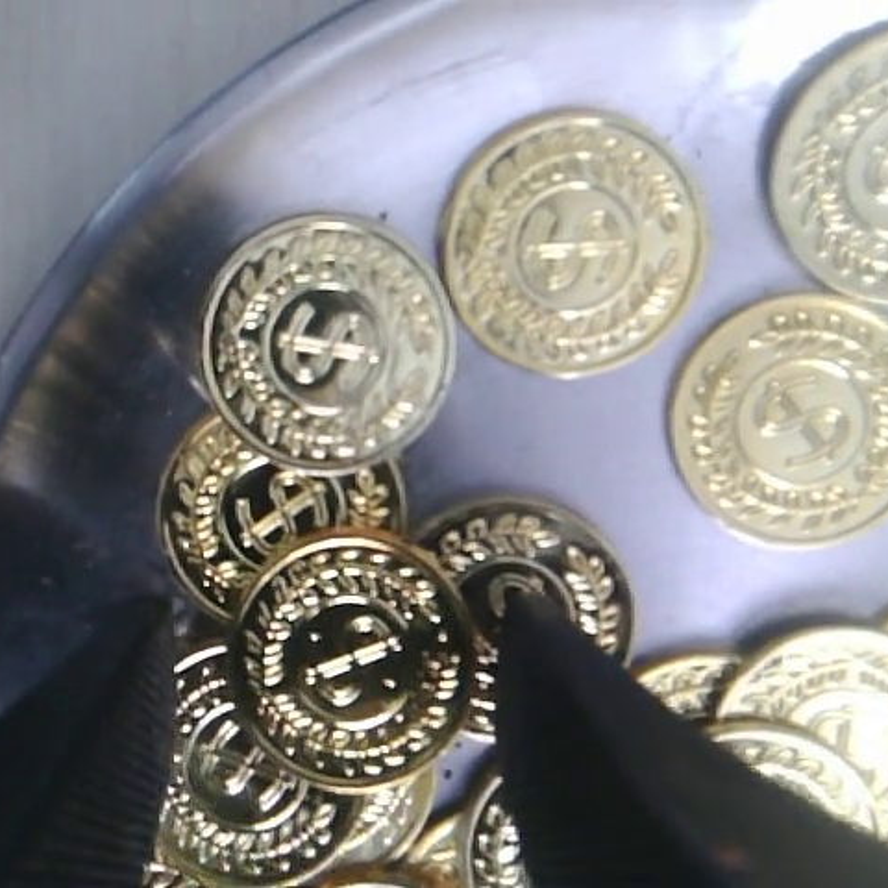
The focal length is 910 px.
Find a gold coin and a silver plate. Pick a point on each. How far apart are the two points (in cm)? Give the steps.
Gold coin: at (801, 396), depth ≈ 12.3 cm
Silver plate: at (365, 115), depth ≈ 11.8 cm
Gap in the image plane ≈ 6.9 cm
Depth gap = 12.3 - 11.8 = 0.5 cm
Distance = √(gap in the image plane² + depth gap²) = √(6.9² + 0.5²) = 6.9 cm
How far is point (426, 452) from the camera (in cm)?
12.6
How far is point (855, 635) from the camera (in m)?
0.124
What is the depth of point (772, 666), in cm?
12.5
